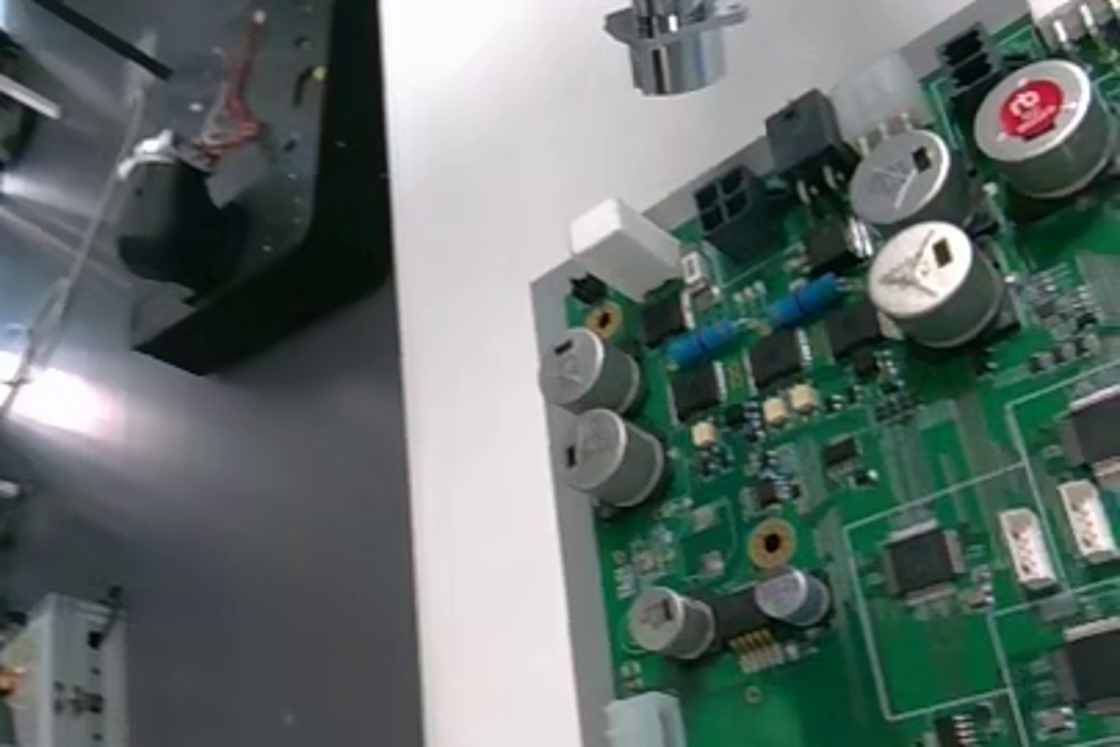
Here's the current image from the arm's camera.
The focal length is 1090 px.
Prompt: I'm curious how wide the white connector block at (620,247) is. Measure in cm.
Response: Something like 1.6cm.

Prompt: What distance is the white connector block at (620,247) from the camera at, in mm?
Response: Somewhere near 230mm.

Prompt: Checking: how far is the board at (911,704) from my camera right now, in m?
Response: Around 0.181m.

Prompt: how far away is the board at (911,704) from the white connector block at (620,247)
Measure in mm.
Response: Straight line: 109mm.

